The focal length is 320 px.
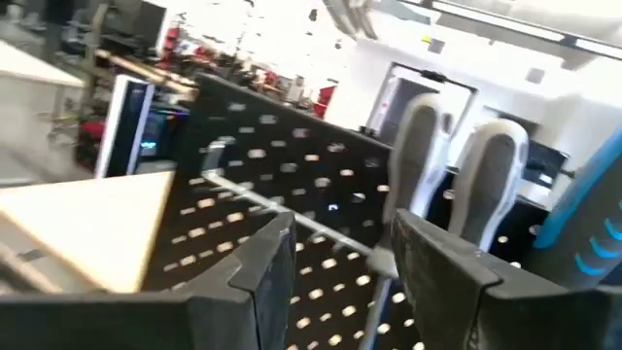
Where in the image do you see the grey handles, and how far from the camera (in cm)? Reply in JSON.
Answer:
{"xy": [491, 185], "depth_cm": 16.1}

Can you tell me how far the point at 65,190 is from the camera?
2.635 feet

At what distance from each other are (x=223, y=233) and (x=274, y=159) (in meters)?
0.069

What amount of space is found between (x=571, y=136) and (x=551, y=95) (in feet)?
1.668

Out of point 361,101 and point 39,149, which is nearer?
point 39,149

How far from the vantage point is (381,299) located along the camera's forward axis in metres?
0.197

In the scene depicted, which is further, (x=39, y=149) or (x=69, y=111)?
(x=69, y=111)

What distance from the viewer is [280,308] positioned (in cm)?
8.2

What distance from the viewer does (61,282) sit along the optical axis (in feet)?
1.756

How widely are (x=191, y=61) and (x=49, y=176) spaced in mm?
2071

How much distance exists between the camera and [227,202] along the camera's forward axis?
23.0cm

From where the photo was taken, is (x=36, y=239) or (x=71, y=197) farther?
(x=71, y=197)

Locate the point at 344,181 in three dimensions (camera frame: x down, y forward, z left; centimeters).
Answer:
(0.6, 20.5, -2.3)

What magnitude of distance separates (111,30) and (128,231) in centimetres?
340.3

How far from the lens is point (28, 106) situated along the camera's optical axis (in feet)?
10.239

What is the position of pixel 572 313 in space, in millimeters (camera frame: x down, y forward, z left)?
(18, 40, -34)

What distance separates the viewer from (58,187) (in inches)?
31.54

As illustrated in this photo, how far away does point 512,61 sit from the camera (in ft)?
12.050
